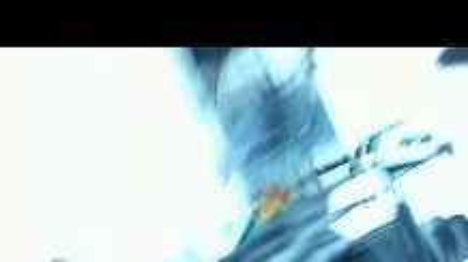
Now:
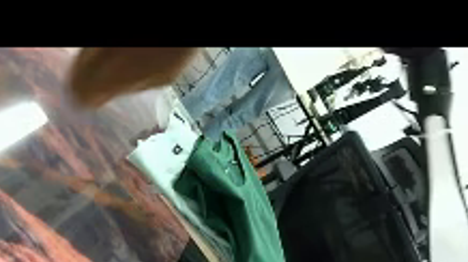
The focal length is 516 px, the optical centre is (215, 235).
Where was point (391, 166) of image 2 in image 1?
[441, 240]
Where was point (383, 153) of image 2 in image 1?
[433, 226]
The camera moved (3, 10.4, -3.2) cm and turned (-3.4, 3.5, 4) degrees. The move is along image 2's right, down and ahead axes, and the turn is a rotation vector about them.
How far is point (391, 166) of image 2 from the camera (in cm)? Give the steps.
In image 1: (441, 240)
Lens distortion: small
Corrected for the turn = (441, 240) rotated by (3.4, -3.5, -4) degrees = (404, 195)
Shift in y = 195 − 166 = 29 px
Pixels from centre = 195 − 235 = -40 px
Depth = (focal length × move down − pixels from centre × move ahead) ÷ shift = (516 × 10.4 − (-40) × (-3.2)) ÷ 29 = (5366.4 − 128) ÷ 29 = 5238.4 ÷ 29 = 180.6 cm
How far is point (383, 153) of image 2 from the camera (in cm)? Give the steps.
In image 1: (433, 226)
Lens distortion: small
Corrected for the turn = (433, 226) rotated by (3.4, -3.5, -4) degrees = (395, 182)
Shift in y = 182 − 153 = 29 px
Pixels from centre = 182 − 235 = -53 px
Depth = (focal length × move down − pixels from centre × move ahead) ÷ shift = (516 × 10.4 − (-53) × (-3.2)) ÷ 29 = (5366.4 − 169.6) ÷ 29 = 5196.8 ÷ 29 = 179.2 cm
